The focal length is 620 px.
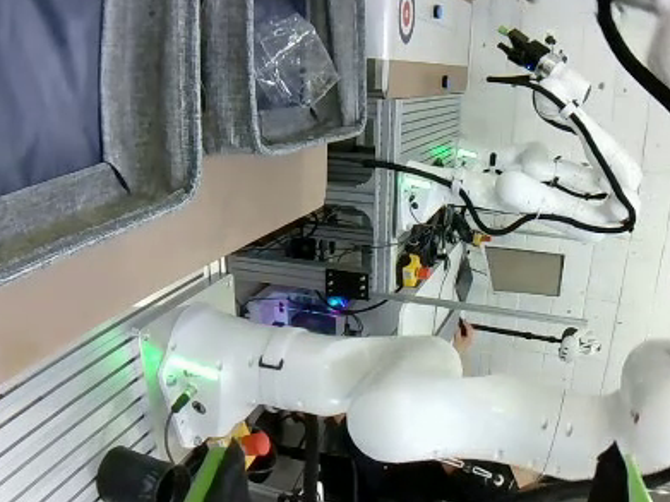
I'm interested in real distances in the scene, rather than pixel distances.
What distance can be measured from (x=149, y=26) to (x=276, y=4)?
27.6cm

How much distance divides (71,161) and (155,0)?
14.7 centimetres

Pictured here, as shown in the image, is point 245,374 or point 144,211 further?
point 245,374

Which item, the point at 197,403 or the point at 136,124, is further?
the point at 197,403

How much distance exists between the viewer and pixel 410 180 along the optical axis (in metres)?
1.832

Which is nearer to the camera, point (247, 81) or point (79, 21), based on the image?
point (79, 21)

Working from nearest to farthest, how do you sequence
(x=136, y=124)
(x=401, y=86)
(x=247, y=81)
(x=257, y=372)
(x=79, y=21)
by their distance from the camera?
(x=79, y=21)
(x=136, y=124)
(x=247, y=81)
(x=257, y=372)
(x=401, y=86)

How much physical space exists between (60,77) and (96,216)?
112mm

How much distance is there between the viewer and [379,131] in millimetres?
1789

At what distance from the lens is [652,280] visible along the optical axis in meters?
3.095

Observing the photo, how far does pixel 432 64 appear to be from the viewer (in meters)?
2.104

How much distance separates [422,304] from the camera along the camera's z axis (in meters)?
2.059

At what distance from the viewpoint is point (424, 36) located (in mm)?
1941

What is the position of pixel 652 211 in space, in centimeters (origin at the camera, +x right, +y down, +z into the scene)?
(167.1, -23.7, 301.4)

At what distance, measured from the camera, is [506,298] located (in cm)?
306.6

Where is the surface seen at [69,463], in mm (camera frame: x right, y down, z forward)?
(-327, 248, 678)

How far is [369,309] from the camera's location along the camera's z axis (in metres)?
2.197

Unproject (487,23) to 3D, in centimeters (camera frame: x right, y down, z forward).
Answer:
(79.6, -124.2, 314.8)

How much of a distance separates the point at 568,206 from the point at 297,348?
1413mm

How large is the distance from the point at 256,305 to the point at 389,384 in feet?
6.321

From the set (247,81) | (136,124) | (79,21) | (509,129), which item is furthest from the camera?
(509,129)

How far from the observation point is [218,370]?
815 millimetres

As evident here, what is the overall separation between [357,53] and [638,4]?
0.365 meters
